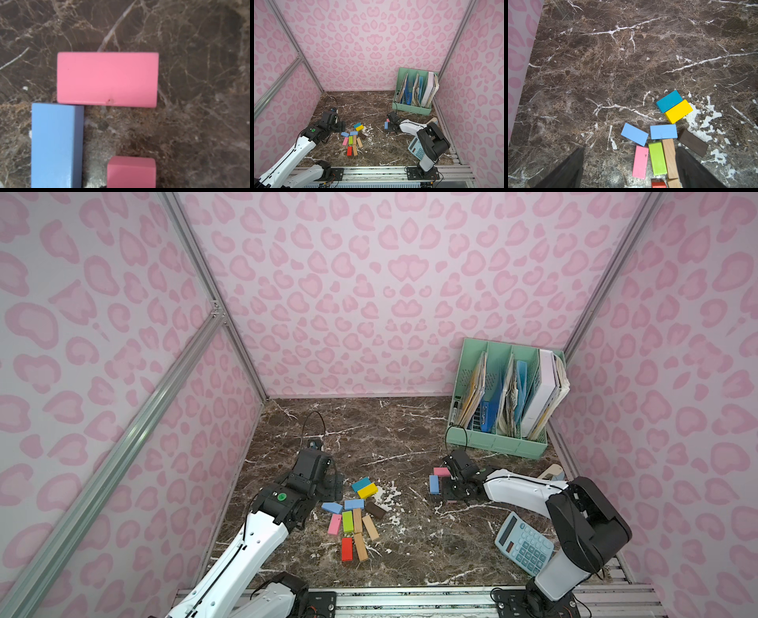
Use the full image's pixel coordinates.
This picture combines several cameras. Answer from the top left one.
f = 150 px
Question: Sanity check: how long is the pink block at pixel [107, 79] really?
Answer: approximately 2.4 in

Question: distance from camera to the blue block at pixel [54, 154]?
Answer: approximately 3.6 in

